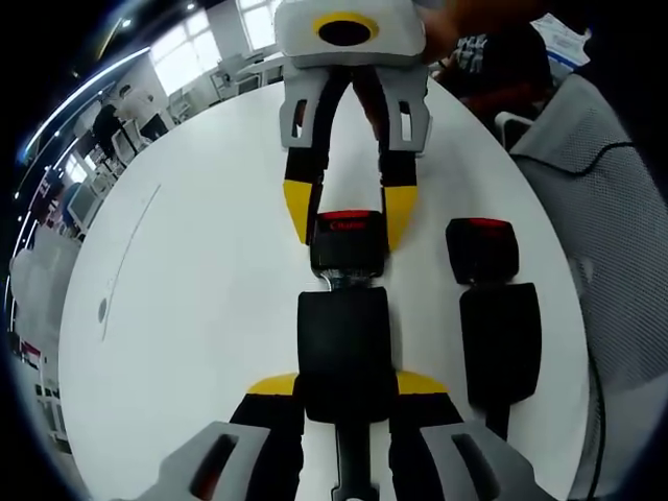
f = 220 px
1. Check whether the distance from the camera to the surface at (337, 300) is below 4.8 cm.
no
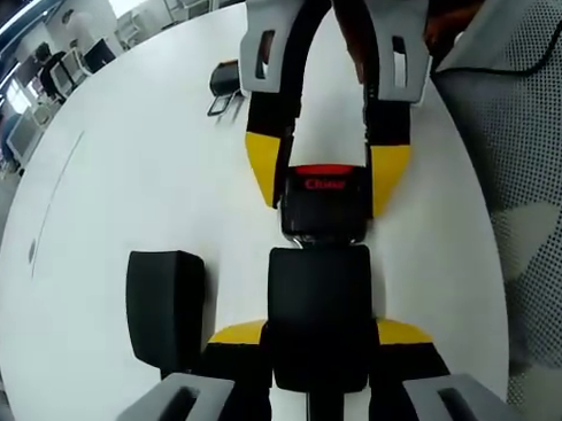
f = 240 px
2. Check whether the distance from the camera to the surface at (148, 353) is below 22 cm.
yes
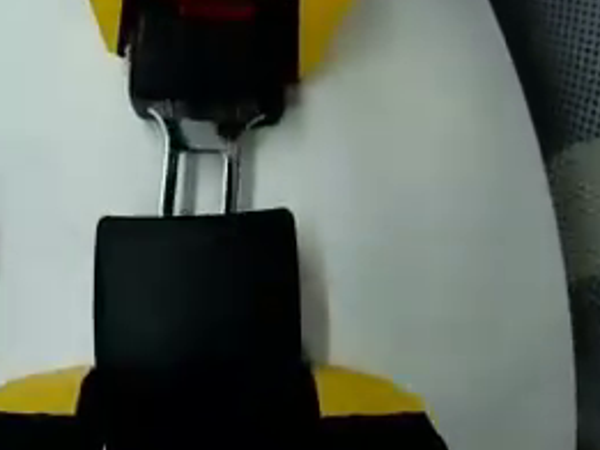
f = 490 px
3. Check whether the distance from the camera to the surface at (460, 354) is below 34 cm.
yes
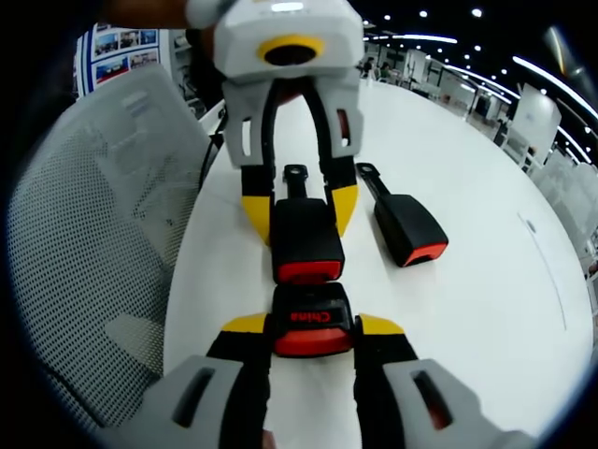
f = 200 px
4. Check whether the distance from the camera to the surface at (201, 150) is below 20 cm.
no
